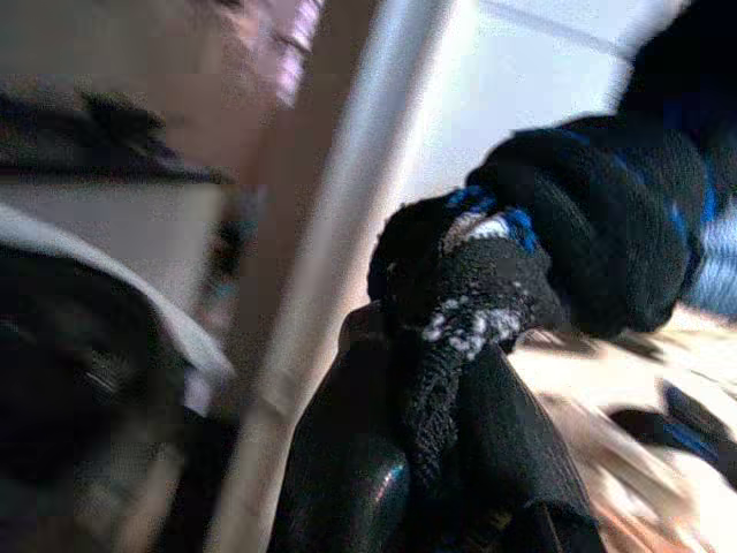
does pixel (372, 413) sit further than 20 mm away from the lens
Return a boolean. True
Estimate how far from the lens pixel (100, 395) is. It's about 26.0 cm away.
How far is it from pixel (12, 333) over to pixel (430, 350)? I'd say 30.2 cm.
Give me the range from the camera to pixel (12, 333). Depth: 27.0 cm.
